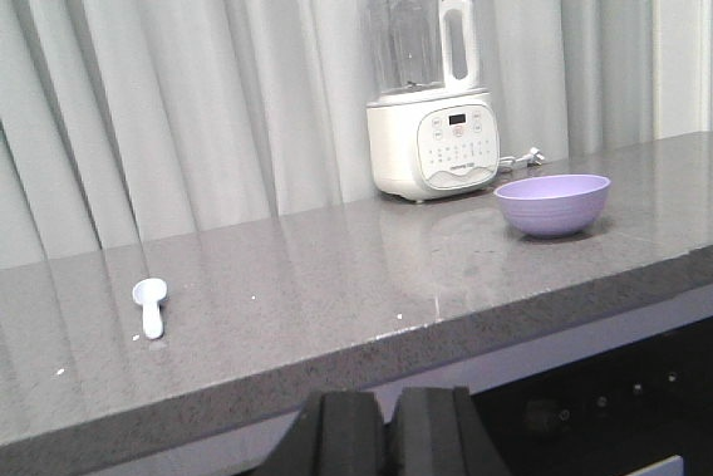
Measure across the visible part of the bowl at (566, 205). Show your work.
Actual size ≈ 11.8 cm
Opposite edges: (500, 205), (603, 205)
Apparent size = 603 - 500 = 103 px
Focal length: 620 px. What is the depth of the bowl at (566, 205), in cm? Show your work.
Distance = focal length * actual size / apparent size = 620 * 11.8 / 103 = 71.0 cm
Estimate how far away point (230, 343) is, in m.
0.57
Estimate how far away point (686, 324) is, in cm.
68.6
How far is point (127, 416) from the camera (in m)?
0.48
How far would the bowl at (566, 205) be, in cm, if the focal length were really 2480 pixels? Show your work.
Distance = focal length * actual size / apparent size = 2480 * 11.8 / 103 = 284.1 cm
